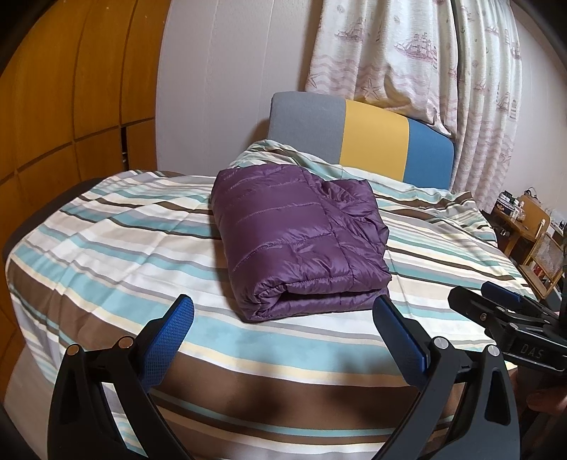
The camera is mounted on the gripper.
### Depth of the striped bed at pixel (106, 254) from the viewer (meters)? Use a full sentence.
The z-distance from the camera to the striped bed at pixel (106, 254) is 0.300 meters.

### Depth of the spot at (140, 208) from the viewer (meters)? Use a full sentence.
The z-distance from the camera to the spot at (140, 208) is 0.429 meters.

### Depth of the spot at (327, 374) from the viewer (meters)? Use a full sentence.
The z-distance from the camera to the spot at (327, 374) is 0.201 meters.

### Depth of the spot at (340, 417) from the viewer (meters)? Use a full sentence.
The z-distance from the camera to the spot at (340, 417) is 0.158 meters.

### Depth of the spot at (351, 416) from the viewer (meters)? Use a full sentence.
The z-distance from the camera to the spot at (351, 416) is 0.159 meters.

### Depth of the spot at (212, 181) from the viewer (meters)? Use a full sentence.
The z-distance from the camera to the spot at (212, 181) is 0.599 meters.

